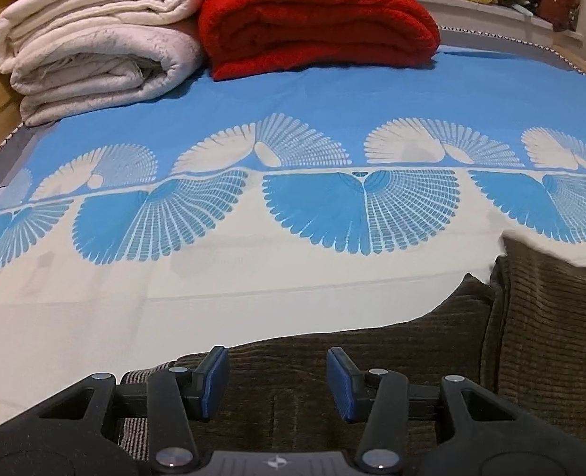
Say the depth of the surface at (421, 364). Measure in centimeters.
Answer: 24.8 cm or so.
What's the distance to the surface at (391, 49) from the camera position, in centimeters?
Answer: I'd say 71.6 cm.
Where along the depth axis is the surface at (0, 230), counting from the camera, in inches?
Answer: Close to 17.7 in.
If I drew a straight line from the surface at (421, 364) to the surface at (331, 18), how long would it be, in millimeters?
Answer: roughly 690 mm
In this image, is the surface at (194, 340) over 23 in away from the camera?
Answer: No.
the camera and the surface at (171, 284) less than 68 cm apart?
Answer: Yes.
